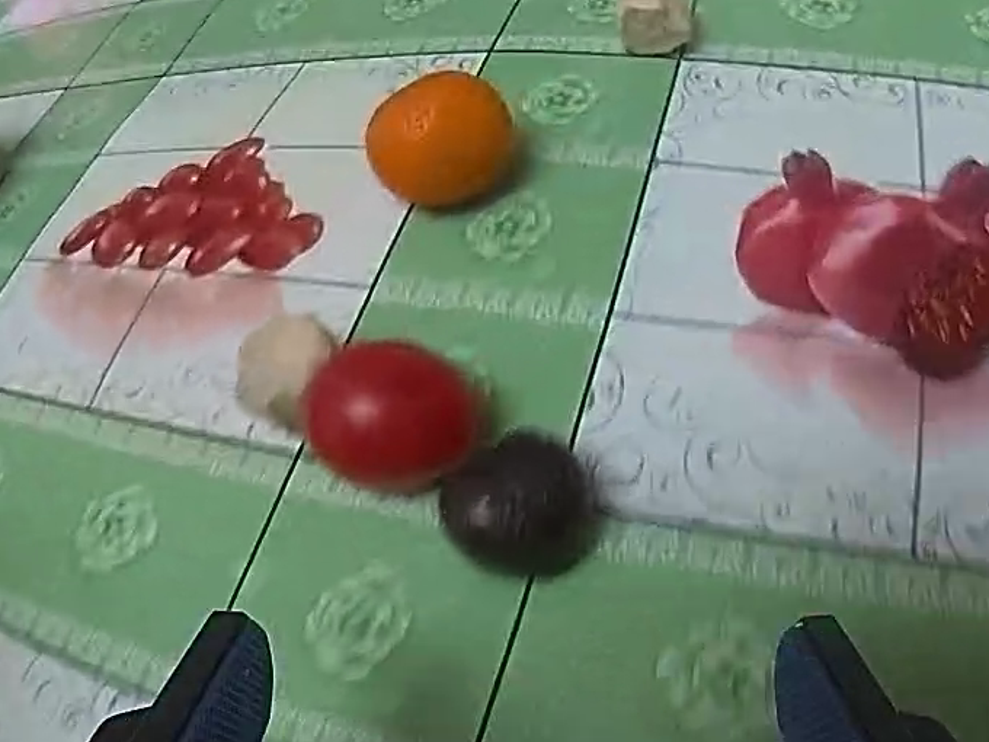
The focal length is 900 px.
object width the red tomato near [387, 409] = 3 centimeters
object width the mandarin near [444, 133] = 3 centimeters
camera depth of the mandarin near [444, 133] = 20 centimeters
